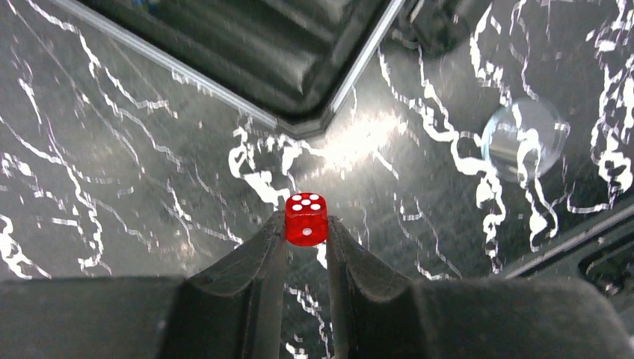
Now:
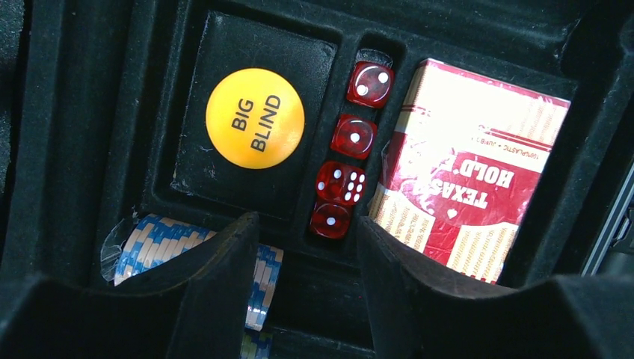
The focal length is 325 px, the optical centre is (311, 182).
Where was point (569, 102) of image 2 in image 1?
out of view
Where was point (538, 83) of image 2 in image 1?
out of view
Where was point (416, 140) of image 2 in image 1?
out of view
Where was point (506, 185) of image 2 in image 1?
out of view
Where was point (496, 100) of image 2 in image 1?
out of view
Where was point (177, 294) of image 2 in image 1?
on the gripper
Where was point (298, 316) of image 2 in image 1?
out of view
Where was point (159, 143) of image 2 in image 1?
out of view
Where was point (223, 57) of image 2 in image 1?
out of view
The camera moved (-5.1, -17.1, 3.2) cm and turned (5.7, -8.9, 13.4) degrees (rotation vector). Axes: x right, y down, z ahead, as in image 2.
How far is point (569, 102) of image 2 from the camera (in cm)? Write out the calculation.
In image 1: out of view, so can't triangulate
Estimated depth ~ 13.6 cm
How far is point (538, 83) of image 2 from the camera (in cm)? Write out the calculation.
In image 1: out of view, so can't triangulate
Estimated depth ~ 14.1 cm
